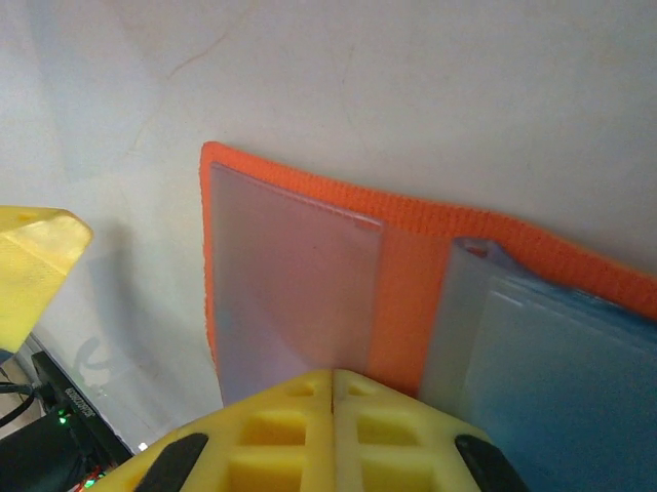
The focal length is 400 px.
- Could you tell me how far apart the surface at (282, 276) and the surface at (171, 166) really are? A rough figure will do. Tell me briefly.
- The distance is about 6 centimeters.
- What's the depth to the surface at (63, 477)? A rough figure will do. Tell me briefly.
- 30 centimeters.
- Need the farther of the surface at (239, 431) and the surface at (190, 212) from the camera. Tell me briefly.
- The surface at (190, 212), by depth.
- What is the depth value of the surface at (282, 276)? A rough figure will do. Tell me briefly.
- About 10 centimeters.
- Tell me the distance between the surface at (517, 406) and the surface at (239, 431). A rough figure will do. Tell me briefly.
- approx 5 centimeters
